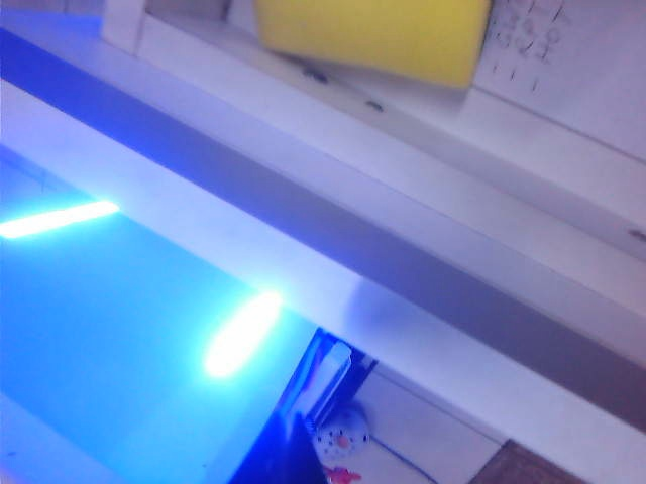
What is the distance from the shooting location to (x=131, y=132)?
0.14 m

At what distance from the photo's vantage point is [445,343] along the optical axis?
113mm

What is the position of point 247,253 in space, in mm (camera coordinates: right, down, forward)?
(-22, 3, 123)

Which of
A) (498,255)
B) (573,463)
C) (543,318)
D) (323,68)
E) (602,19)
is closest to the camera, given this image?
(573,463)

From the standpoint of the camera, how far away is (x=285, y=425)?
0.295 ft

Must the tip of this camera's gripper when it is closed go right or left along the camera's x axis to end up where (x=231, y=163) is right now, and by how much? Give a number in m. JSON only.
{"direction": "left", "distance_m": 0.022}

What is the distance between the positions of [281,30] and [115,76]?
7.6cm

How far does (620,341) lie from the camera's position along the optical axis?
0.486ft

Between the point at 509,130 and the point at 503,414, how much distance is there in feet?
0.48

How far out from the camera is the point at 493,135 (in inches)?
8.66

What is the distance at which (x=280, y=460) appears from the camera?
0.08m

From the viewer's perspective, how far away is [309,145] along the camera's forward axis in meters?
0.18

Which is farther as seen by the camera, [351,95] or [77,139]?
[351,95]

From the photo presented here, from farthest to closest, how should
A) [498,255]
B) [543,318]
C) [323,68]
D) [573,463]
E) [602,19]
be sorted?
1. [323,68]
2. [602,19]
3. [498,255]
4. [543,318]
5. [573,463]

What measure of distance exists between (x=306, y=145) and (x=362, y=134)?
0.02 meters

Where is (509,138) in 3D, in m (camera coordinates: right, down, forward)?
(0.085, -0.048, 0.218)

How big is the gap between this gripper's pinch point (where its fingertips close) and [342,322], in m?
0.03

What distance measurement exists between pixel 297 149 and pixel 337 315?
8.1 centimetres

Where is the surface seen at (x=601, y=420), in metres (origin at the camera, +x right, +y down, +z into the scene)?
(0.063, 0.042, 0.107)

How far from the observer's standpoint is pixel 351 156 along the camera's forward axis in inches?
7.19

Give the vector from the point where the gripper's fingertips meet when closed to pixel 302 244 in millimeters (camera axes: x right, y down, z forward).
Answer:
(2, -36, 22)

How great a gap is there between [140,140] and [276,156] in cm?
4.7

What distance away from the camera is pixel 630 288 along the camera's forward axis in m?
0.17

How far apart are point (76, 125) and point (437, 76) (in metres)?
0.14

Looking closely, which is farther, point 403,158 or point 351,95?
point 351,95

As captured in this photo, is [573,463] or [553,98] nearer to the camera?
[573,463]
